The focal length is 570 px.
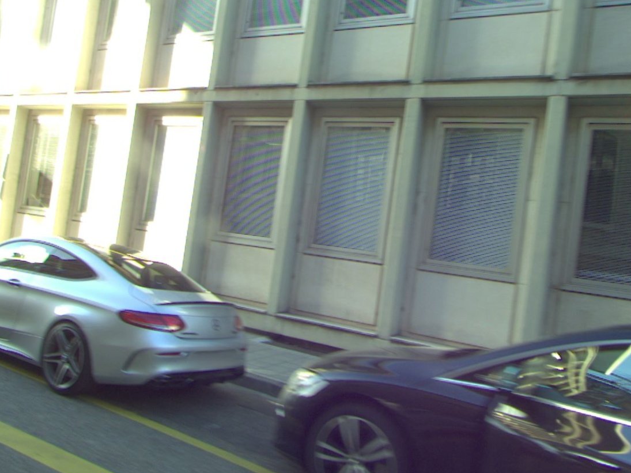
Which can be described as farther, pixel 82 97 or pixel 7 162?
pixel 7 162

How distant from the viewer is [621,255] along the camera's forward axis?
1239cm

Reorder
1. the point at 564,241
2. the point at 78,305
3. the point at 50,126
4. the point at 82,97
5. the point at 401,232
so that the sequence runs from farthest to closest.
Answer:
the point at 50,126
the point at 82,97
the point at 401,232
the point at 564,241
the point at 78,305

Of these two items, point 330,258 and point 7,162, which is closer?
point 330,258

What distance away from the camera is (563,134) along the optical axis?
25.0ft

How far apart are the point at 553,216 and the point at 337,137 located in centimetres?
360

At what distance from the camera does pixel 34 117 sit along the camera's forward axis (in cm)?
1316

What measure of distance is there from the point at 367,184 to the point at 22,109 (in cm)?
887

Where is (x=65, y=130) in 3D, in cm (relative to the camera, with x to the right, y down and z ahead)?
(-546, -223, 1209)

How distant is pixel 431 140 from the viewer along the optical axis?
28.8ft

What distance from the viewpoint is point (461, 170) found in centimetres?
854

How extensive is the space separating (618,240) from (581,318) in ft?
18.8

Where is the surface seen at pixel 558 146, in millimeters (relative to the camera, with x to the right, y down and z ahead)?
(3145, -1129, 7641)

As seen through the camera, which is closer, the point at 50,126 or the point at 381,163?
the point at 381,163

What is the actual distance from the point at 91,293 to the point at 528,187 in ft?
19.4

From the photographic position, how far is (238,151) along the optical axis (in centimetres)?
1050

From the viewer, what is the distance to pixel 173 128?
11.2 m

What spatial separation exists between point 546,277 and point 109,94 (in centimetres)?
896

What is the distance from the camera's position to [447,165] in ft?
28.4

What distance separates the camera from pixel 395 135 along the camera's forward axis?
9.01m

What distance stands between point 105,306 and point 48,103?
30.4 ft

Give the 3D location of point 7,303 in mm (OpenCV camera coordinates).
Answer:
(-3108, 653, 5541)

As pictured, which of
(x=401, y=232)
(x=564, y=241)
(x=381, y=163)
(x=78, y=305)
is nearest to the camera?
(x=78, y=305)
